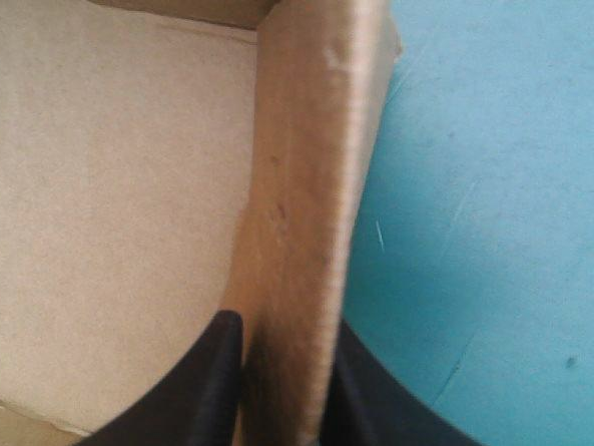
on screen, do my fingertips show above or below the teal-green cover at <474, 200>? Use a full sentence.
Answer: The fingertips appear below the teal-green cover at <474, 200> in the image.
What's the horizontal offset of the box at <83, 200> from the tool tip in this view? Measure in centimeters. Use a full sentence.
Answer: Centering the tool tip on the box at <83, 200> calls for a sideways translation of 7.6 cm to the left.
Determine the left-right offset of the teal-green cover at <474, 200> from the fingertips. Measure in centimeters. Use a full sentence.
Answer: Relative to the jaws, the side-to-side position of the teal-green cover at <474, 200> is 6.9 cm to the right.
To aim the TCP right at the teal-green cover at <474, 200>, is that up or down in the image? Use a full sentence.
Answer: In the gripper's camera frame, the direction toward the teal-green cover at <474, 200> is up.
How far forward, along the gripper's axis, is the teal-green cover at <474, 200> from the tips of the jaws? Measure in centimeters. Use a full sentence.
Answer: The forward offset of the teal-green cover at <474, 200> from the gripper's fingertips along the tool axis is 6.2 cm.
